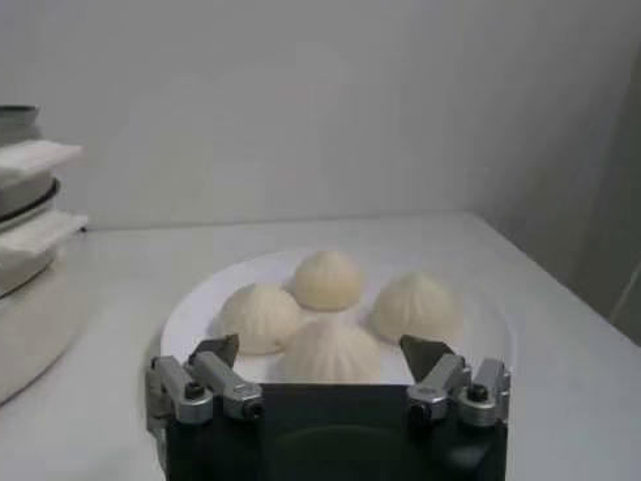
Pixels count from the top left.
**distance from camera to point (606, 139)? Measure in mm. Leave out the unit.**
718

**Less than 700 mm between the lens and point (289, 370)?**
yes

**Camera distance of point (620, 201)? Measure in mm. Leave out the unit.**
764

